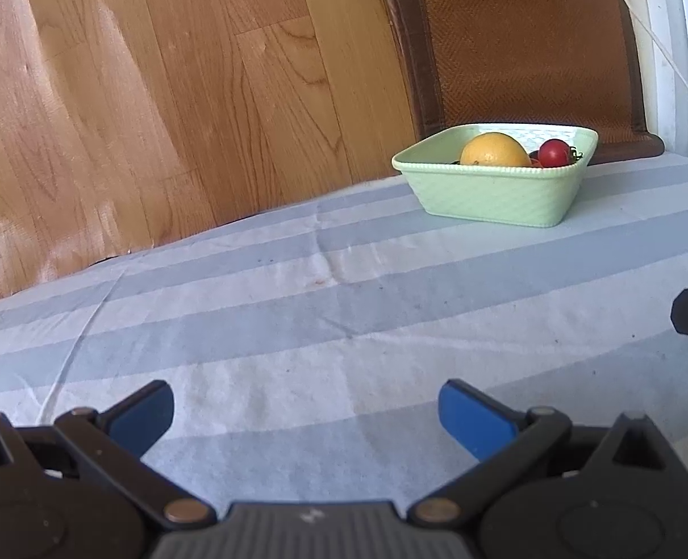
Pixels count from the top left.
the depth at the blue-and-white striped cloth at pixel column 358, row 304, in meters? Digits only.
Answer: 0.266
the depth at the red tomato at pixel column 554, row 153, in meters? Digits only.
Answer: 0.283
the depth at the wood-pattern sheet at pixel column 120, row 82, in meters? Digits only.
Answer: 0.415
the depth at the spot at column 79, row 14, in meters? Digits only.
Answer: 0.362
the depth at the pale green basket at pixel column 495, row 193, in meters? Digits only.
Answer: 0.312
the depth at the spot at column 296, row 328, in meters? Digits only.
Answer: 0.257
